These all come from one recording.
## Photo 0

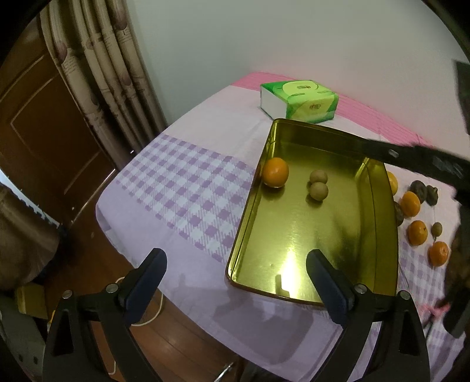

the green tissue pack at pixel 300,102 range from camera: 26.3 cm
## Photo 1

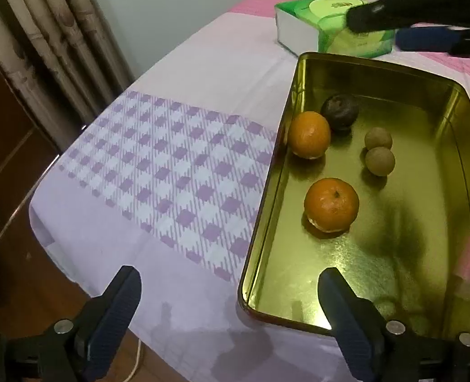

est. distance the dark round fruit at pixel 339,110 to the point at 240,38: 22.4 cm
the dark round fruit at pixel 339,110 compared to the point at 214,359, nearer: the point at 214,359
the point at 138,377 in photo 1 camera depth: 58.4 cm
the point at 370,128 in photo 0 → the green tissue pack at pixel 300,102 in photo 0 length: 20.7 cm
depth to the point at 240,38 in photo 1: 36.7 cm
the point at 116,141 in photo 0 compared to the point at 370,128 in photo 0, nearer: the point at 370,128 in photo 0
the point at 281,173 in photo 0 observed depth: 22.0 cm
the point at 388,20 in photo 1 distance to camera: 11.4 cm
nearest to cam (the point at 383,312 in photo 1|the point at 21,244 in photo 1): the point at 383,312 in photo 1
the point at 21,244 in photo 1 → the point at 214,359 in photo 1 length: 112.7 cm
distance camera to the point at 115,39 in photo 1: 90.3 cm
